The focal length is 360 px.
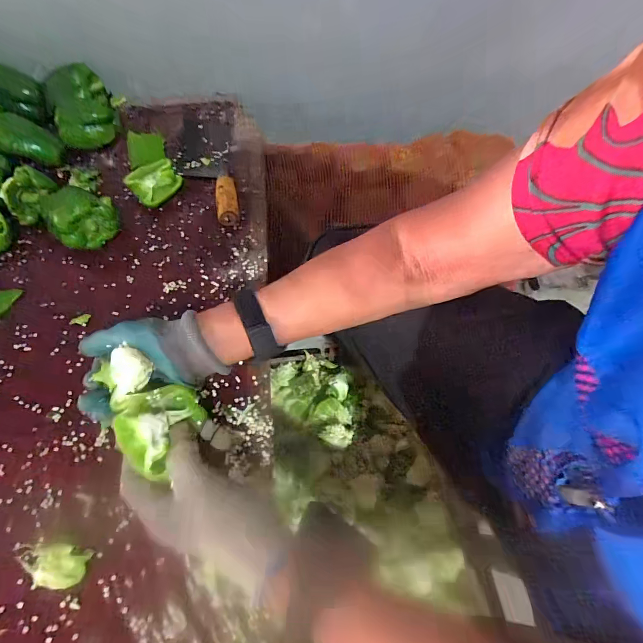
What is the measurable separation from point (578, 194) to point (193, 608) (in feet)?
1.401

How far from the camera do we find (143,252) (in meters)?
0.490

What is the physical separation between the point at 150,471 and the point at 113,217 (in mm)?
365

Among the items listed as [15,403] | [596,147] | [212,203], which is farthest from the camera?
[212,203]

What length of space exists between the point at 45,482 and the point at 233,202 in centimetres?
40.7

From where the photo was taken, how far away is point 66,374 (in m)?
0.406

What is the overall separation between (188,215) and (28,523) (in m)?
0.417

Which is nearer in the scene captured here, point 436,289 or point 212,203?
point 436,289

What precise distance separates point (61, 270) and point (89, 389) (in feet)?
0.857

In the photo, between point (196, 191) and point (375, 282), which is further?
point (196, 191)

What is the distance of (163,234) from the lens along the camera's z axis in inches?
19.94

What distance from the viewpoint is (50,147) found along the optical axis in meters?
0.522

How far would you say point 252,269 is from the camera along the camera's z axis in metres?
0.490

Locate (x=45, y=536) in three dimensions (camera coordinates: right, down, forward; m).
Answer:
(-0.268, 0.207, 0.326)

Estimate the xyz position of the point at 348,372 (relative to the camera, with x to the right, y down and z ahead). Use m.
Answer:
(0.040, 0.080, 0.571)

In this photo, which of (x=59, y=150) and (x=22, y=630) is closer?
(x=22, y=630)

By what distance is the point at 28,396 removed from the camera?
0.389 meters

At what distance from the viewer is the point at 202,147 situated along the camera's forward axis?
22.79 inches

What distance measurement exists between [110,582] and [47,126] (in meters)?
0.626

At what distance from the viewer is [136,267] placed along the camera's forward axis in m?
0.478

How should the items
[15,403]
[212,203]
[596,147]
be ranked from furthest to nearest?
[212,203]
[15,403]
[596,147]

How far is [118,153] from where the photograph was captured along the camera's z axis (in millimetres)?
571

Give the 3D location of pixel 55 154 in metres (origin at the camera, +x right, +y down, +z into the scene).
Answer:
(-0.419, -0.264, 0.525)
